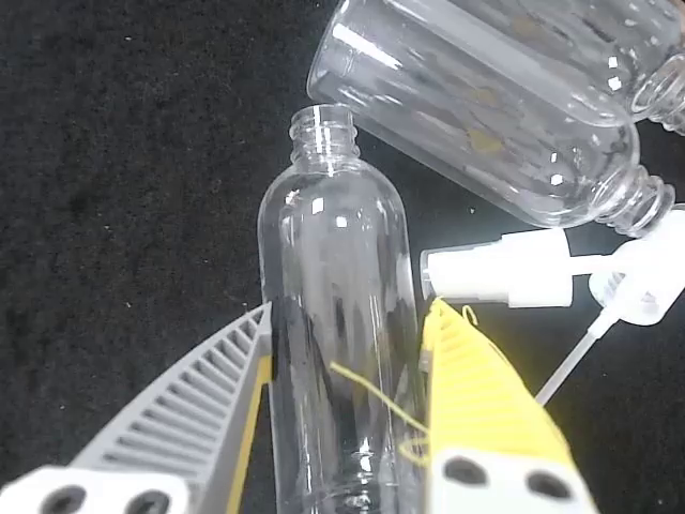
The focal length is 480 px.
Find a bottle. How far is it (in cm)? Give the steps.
Location: (472, 109)
Edge pixels: (332, 19), (661, 215)
Span in the image = sqrt((661 - 332)^2 + (215 - 19)^2) = 383 px
Physical span: about 11.5 cm
Depth = focal length * physical span / span in the image = 480 * 11.5 / 383 = 14.4 cm
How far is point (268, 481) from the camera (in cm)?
14.8
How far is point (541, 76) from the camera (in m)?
0.141
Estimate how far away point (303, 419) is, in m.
0.123
